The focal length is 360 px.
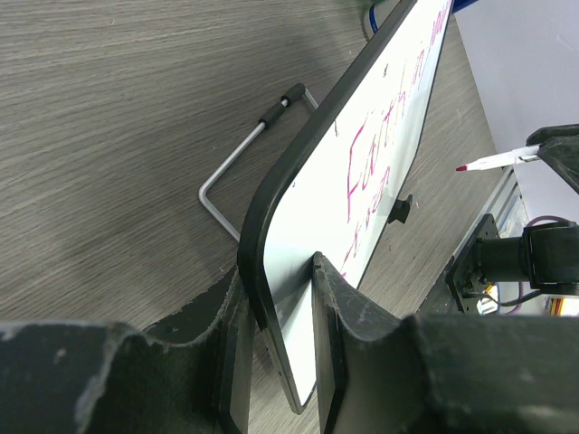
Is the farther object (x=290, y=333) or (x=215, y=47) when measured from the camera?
(x=215, y=47)

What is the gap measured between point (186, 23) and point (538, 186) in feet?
2.42

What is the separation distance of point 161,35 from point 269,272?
0.20 m

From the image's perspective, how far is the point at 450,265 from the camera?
477 millimetres

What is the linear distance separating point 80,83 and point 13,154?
0.177 ft

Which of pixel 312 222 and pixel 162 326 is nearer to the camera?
pixel 162 326

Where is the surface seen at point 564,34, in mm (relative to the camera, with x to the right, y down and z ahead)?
(435, -293, 560)

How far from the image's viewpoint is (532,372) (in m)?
0.03

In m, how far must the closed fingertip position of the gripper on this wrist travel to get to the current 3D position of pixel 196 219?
0.10

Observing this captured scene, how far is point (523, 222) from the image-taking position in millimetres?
723

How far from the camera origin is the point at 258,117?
282 mm

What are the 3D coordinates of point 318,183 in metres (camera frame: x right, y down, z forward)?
(0.010, -0.012, 0.123)

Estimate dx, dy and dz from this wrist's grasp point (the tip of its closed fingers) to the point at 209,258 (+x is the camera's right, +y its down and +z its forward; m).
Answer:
(-0.050, 0.008, 0.086)

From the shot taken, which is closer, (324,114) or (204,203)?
(324,114)

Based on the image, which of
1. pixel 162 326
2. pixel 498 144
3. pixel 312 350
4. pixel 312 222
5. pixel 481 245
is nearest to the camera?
pixel 162 326

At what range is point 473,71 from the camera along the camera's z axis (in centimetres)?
65.2

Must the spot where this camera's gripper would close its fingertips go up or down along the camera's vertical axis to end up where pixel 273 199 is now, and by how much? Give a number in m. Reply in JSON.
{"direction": "up", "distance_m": 0.023}

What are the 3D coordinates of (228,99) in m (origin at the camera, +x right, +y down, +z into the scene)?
(-0.046, -0.090, 0.264)

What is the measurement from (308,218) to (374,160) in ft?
0.30

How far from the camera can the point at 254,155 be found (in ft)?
0.90

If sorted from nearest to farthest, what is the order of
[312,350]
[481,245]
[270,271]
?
[270,271], [312,350], [481,245]

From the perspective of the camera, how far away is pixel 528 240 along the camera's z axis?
0.45 m

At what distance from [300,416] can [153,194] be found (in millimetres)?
196

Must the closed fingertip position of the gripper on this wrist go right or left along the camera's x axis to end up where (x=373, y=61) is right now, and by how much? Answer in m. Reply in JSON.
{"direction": "right", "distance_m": 0.035}

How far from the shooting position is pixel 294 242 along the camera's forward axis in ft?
0.39

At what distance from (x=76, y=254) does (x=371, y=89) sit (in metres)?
0.17

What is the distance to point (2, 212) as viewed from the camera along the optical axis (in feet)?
0.55
